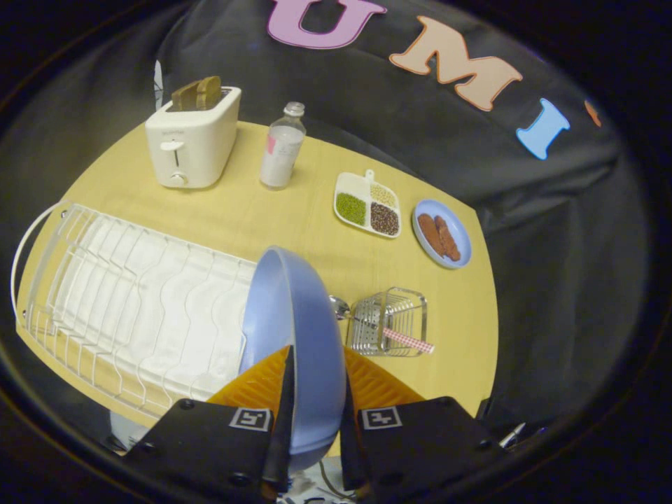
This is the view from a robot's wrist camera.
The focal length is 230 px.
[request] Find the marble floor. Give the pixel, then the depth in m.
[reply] I can't see the marble floor here.
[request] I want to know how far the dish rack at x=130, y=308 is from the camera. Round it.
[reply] 0.23 m
